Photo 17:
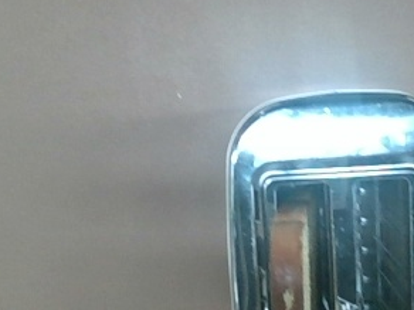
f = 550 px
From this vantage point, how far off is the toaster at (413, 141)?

That's 347 millimetres.

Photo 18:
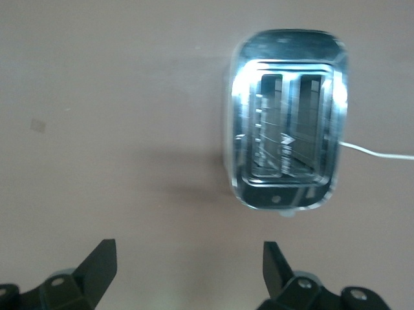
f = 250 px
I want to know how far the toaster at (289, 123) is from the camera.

341 millimetres, roughly.

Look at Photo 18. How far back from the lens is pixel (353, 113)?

Depth: 519 millimetres.

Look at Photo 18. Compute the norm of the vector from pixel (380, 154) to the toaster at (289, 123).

I'd say 327 millimetres.

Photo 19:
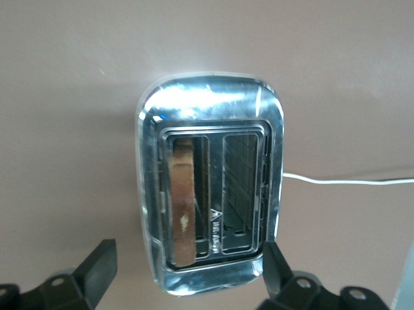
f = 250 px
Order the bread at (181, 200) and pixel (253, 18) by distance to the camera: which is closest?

The closer one is the bread at (181, 200).

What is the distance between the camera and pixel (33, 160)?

The depth is 384 millimetres.

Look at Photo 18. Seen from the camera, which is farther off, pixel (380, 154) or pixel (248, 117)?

That would be pixel (380, 154).

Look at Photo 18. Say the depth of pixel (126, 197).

It's about 551 millimetres away.

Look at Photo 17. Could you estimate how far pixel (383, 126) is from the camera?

Maybe 349 millimetres.

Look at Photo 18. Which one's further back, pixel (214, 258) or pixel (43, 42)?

Pixel (214, 258) is the more distant one.

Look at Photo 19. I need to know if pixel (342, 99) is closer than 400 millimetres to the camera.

no

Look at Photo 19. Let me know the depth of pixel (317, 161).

Depth: 500 millimetres.

